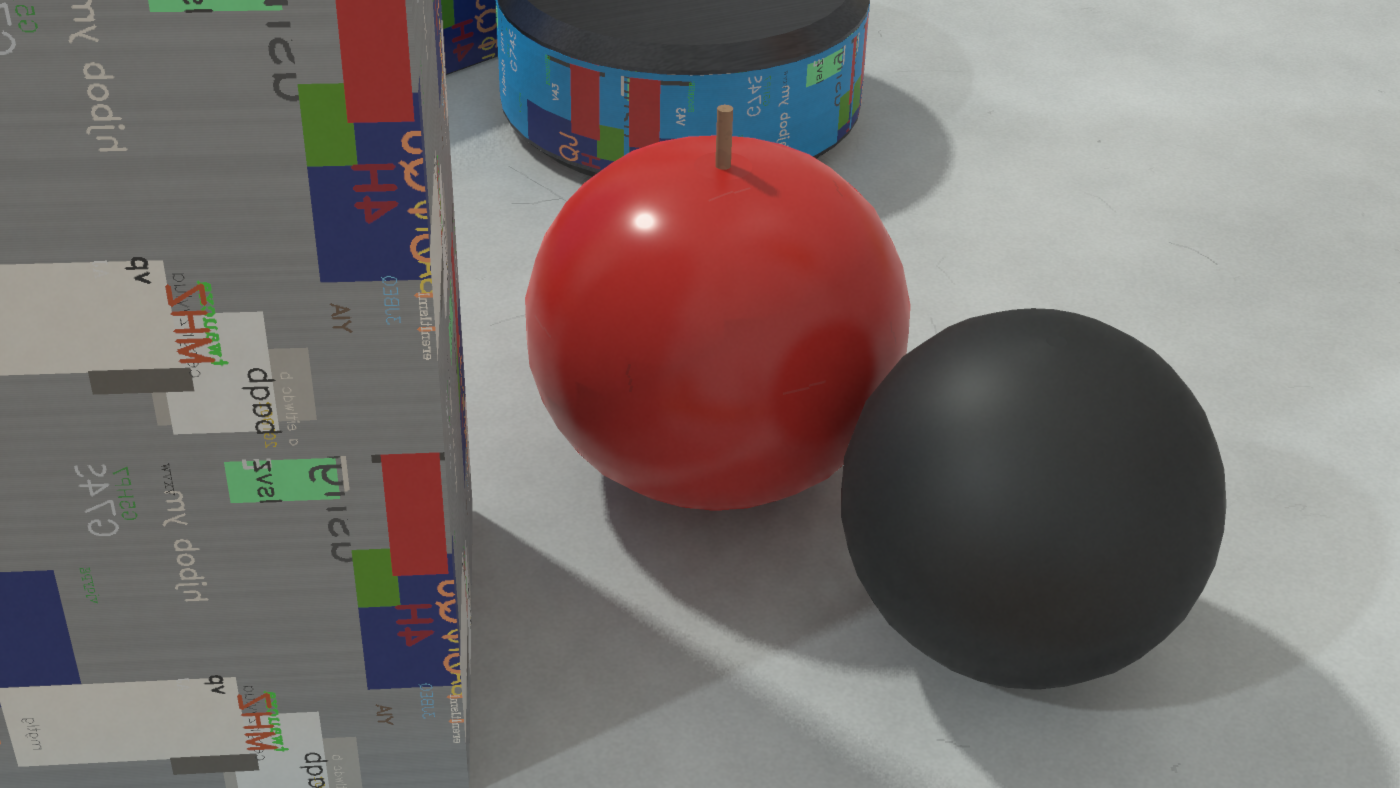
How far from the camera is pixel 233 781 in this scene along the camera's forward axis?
0.838ft

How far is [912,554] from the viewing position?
25.5cm

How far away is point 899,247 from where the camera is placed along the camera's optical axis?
38.6 centimetres

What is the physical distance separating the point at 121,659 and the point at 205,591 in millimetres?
17

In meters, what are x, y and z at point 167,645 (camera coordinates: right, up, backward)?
(-0.070, -0.033, -0.239)

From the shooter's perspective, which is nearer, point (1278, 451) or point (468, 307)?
point (1278, 451)

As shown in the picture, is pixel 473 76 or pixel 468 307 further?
pixel 473 76

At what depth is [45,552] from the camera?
22.8cm

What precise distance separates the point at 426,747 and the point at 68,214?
93 mm

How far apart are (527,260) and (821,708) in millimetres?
137

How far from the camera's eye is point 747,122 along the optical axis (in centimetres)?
39.1

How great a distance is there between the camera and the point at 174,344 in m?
0.212

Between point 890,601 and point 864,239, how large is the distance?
0.198ft

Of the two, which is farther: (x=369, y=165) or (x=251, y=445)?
(x=251, y=445)

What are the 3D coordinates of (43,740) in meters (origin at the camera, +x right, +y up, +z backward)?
(-0.089, -0.047, -0.247)

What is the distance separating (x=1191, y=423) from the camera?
0.257 metres

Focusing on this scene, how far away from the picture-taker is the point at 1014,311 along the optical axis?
26.9 cm
